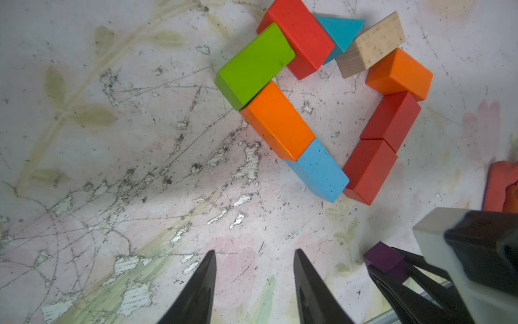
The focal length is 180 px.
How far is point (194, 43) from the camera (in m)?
0.152
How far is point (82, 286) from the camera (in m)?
0.142
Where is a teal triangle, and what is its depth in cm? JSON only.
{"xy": [342, 29], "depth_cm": 15.9}
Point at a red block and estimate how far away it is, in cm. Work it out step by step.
Position in the image: (394, 116)
Opposite edges: (381, 139), (409, 92)
Size in the image = √((409 − 381)² + (139 − 92)²) = 55 px
Real size ≈ 5.8 cm
Depth = focal length × real size / size in the image = 180 × 5.8 / 55 = 19.0 cm
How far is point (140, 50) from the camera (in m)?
0.140
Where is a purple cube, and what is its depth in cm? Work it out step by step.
Position in the image: (382, 257)
Opposite edges: (382, 272), (394, 249)
Size in the image = √((394 − 382)² + (272 − 249)²) = 26 px
Real size ≈ 2.8 cm
Depth = focal length × real size / size in the image = 180 × 2.8 / 26 = 19.4 cm
